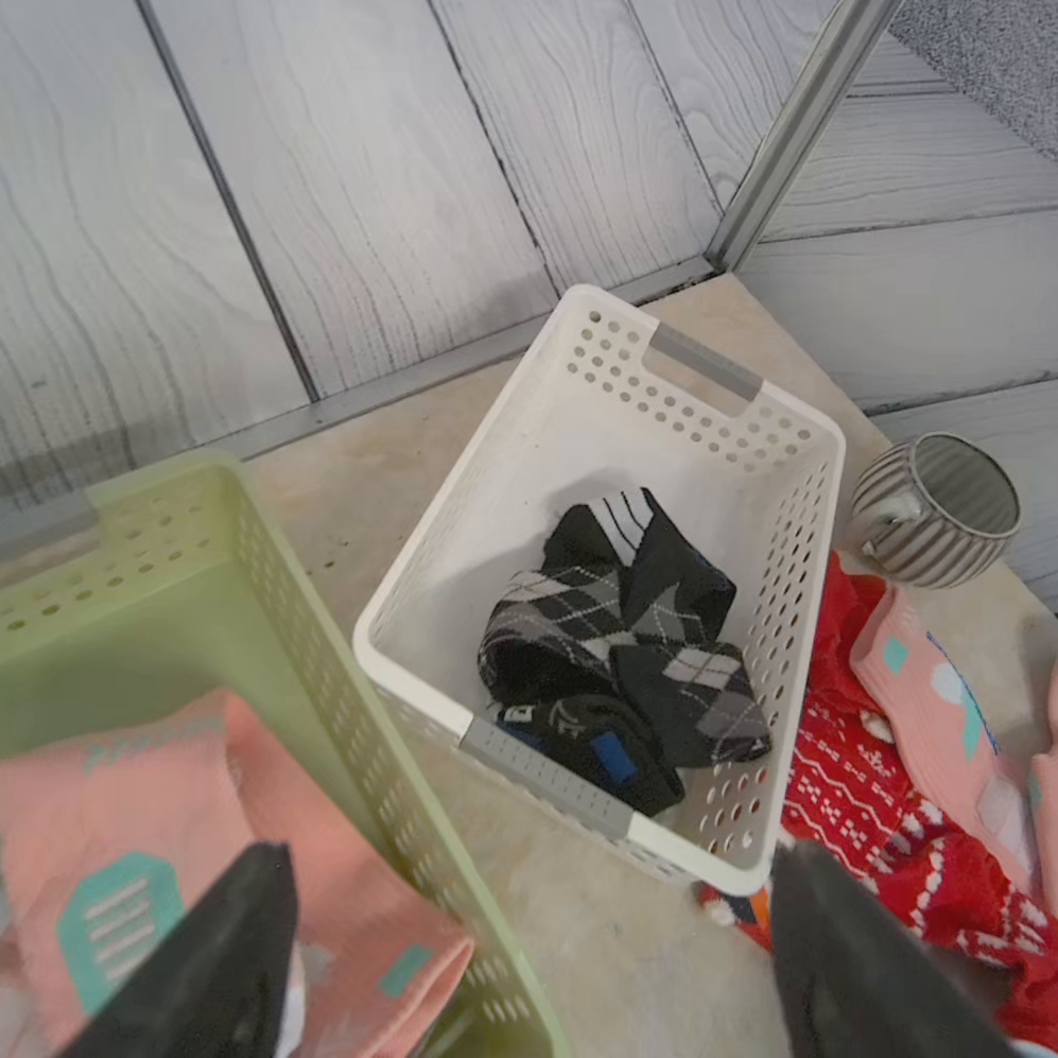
With the gripper camera view in mind, would the striped grey cup be narrower than 7 in? (yes/no) yes
Is the striped grey cup sitting left or right of the white perforated plastic basket at pixel (627, 405) in the photo? right
